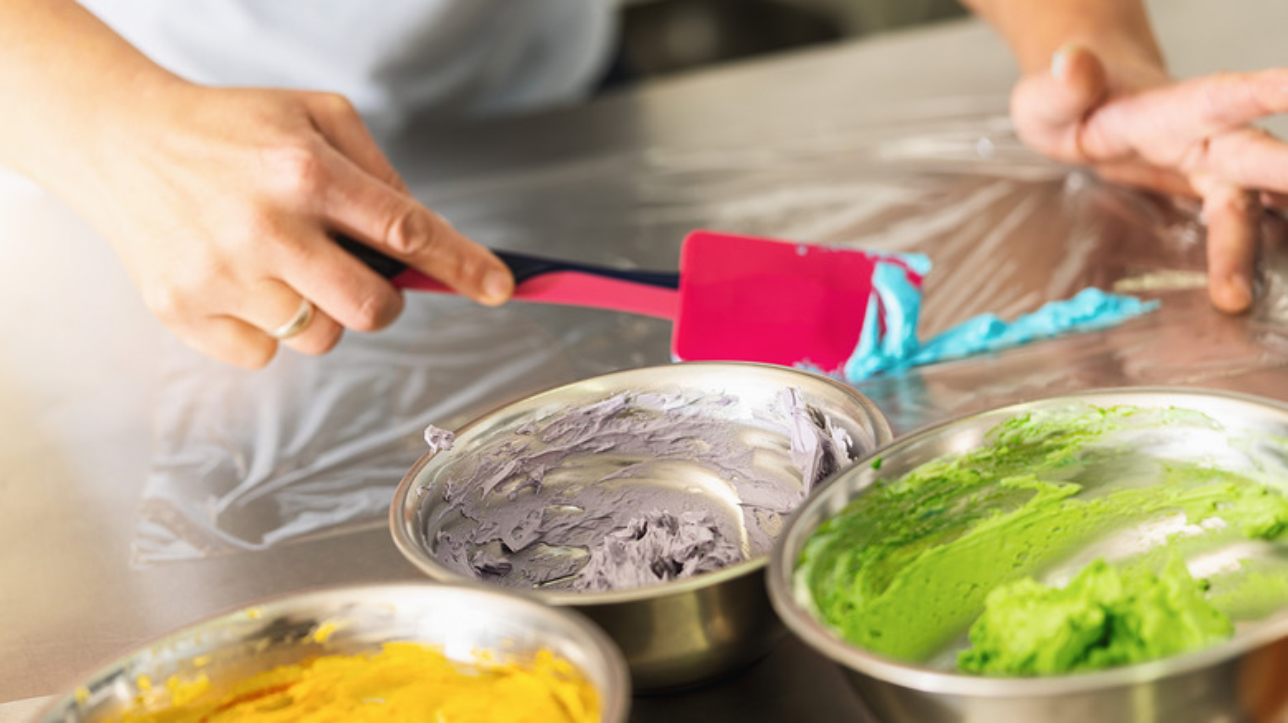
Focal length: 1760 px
the red silicone spatula or the bowl of gray frosting at (638, 500) farther away: the red silicone spatula
grip width for the red silicone spatula: 4.7 cm
the bowl of gray frosting at (638, 500) to the red silicone spatula at (714, 296) dist: 12.2 cm
length of the bowl of gray frosting at (638, 500): 16.1 cm
the metal mixing bowl at (687, 604) overall length: 14.0 cm
